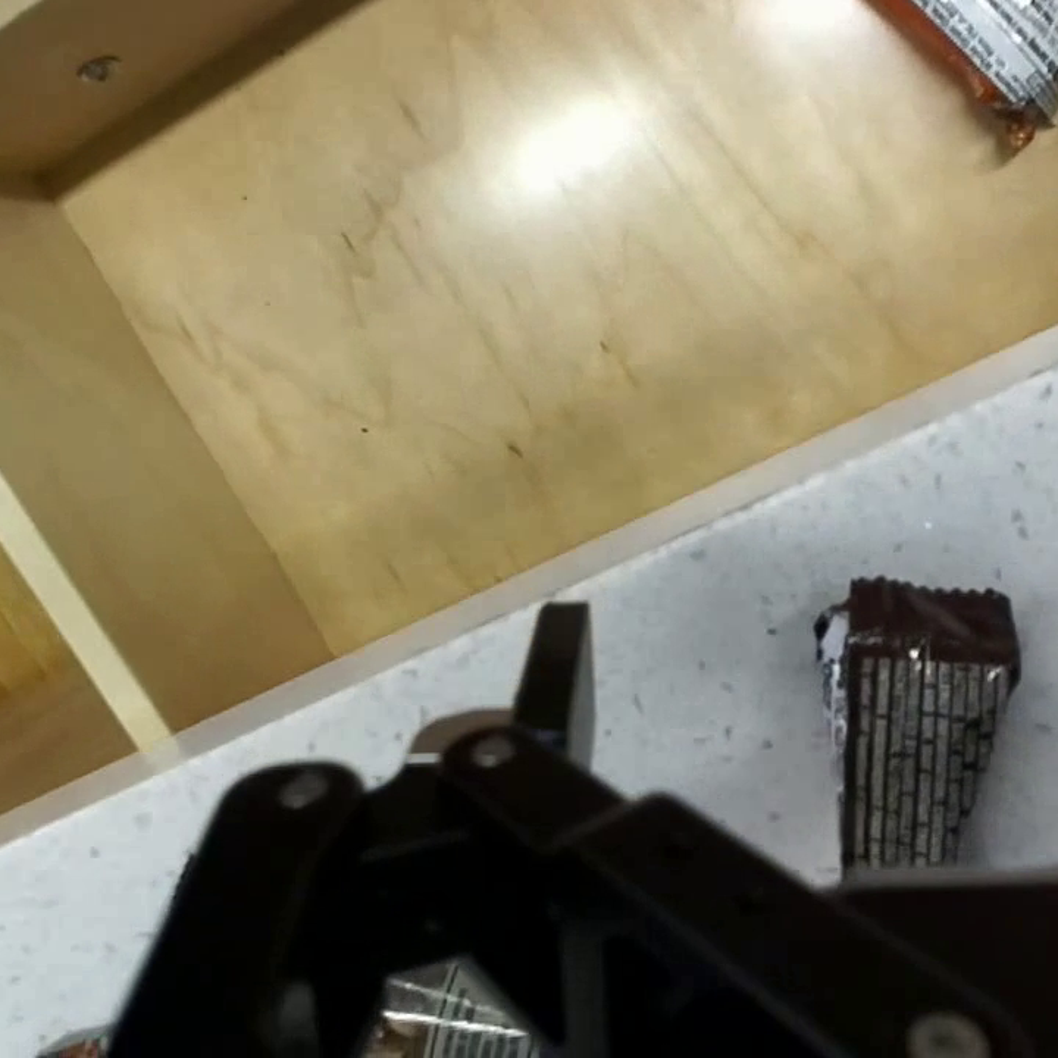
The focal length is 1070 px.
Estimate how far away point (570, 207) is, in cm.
34.4
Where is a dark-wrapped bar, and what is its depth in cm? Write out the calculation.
Position in the image: (925, 735)
Edges: (831, 730), (1002, 711)
Size in the image = √((1002 - 831)² + (730 - 711)²) = 172 px
True size ≈ 2.9 cm
Distance = focal length · true size / size in the image = 1070 · 2.9 / 172 = 18.0 cm
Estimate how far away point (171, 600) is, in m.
0.337
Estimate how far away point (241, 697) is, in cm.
34.8
